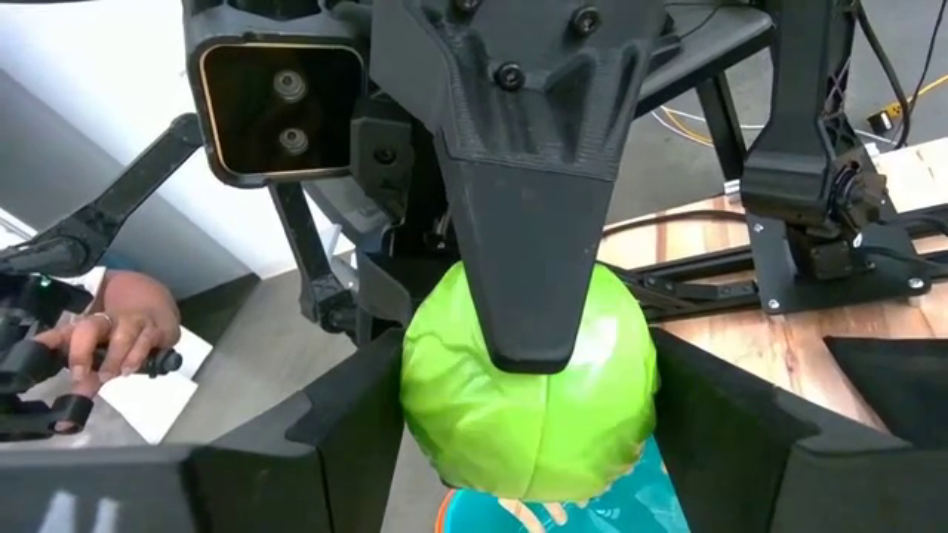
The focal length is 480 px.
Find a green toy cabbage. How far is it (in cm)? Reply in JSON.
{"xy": [528, 437], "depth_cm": 8.2}
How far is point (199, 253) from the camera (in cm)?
373.3
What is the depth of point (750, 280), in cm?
49.8
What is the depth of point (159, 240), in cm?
356.5
